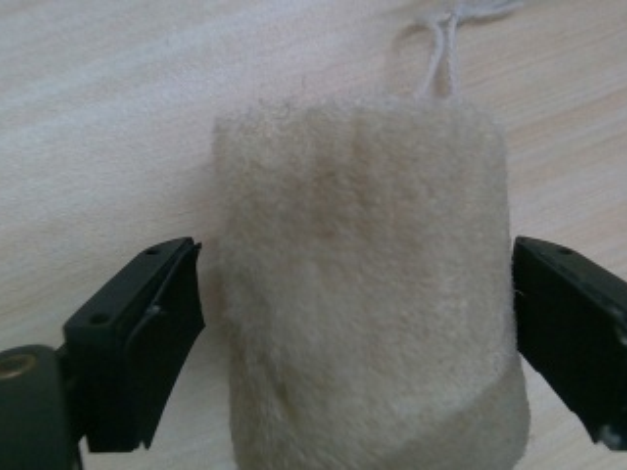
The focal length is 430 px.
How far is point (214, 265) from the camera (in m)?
0.113
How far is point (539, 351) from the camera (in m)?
0.085
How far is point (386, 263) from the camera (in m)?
0.072
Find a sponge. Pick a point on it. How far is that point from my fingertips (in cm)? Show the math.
Where the fingertips would meet: at (350, 259), depth: about 11.2 cm
Sponge: at (379, 382), depth: about 7.0 cm
Ahead = object depth - fingertip depth = 7.0 - 11.2 = -4.2 cm
Right of the fingertips: about 0.1 cm
Down from the fingertips: about 1.8 cm
Distance = sqrt(ahead^2 + right^2 + down^2) = sqrt((-4.2)^2 + 0.1^2 + 1.8^2) = 4.6 cm
